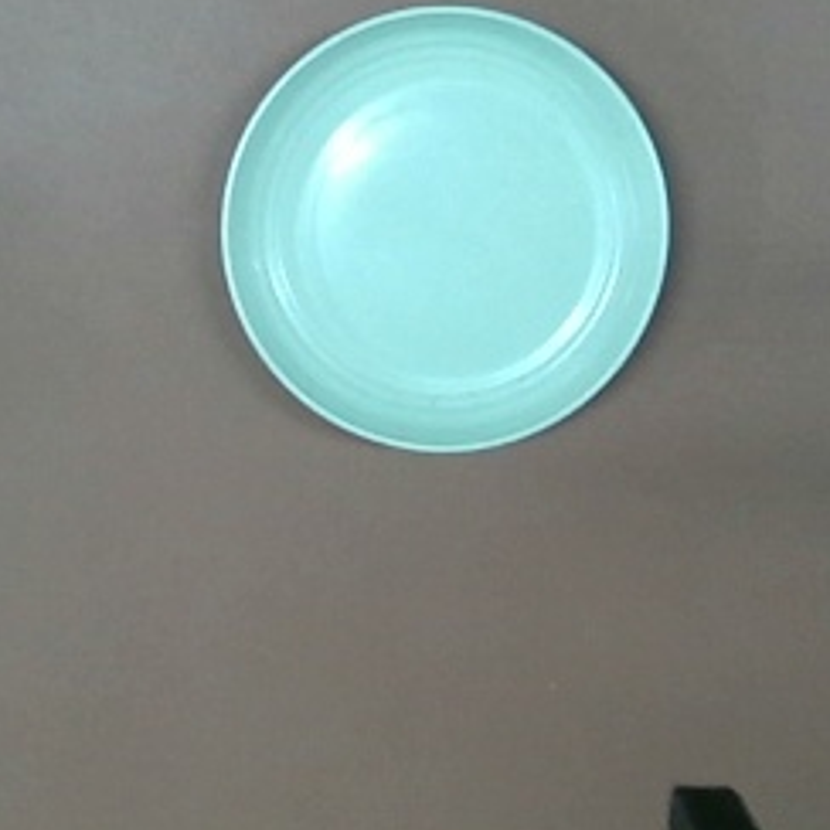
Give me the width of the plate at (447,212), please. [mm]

199

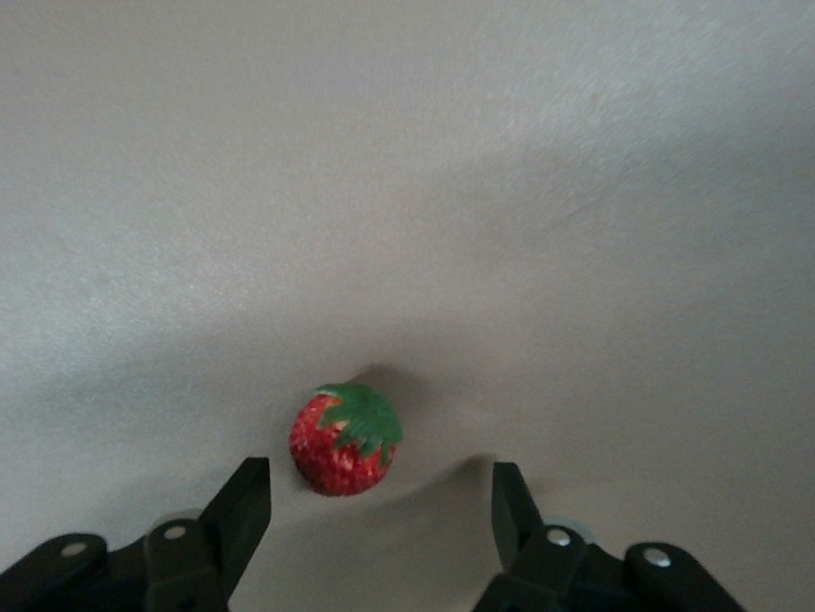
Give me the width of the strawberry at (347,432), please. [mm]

30

